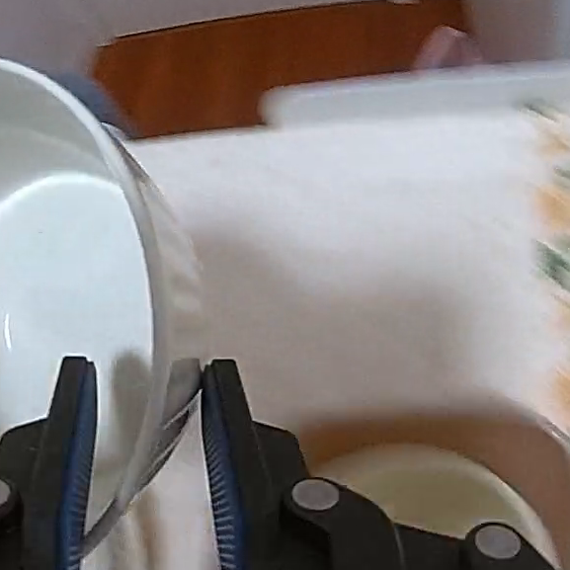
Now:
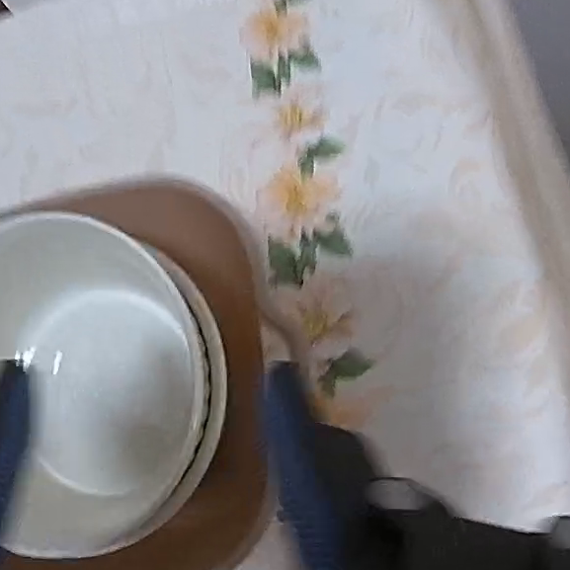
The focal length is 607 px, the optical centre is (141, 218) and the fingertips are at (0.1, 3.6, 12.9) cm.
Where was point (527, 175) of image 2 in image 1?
out of view
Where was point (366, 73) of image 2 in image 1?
out of view
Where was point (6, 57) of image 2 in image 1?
[264, 174]
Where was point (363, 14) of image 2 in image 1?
out of view
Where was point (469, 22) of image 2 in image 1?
out of view
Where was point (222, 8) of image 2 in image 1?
[505, 173]
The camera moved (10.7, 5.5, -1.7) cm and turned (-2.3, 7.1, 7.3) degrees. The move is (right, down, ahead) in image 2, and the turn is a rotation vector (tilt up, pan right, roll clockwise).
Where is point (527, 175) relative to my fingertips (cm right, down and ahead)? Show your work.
In image 1: out of view, so can't triangulate
Estimated depth ≈ 19.5 cm
Right of the camera ≈ 14.6 cm
Down from the camera ≈ -1.6 cm
Offset = (right, down, depth) - fingertips = (14.6, -1.6, 19.5) - (0.1, 3.6, 12.9) = (14.5, -5.2, 6.6) cm
Is that point where the fingertips would close? no
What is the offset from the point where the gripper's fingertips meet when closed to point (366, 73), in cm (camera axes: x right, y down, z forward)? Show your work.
In image 1: out of view, so can't triangulate
Estimated depth ≈ 25.8 cm
Right of the camera ≈ 10.3 cm
Down from the camera ≈ -6.6 cm
Offset = (right, down, depth) - fingertips = (10.3, -6.6, 25.8) - (0.1, 3.6, 12.9) = (10.2, -10.2, 12.9) cm
Is that point where the fingertips would close? no
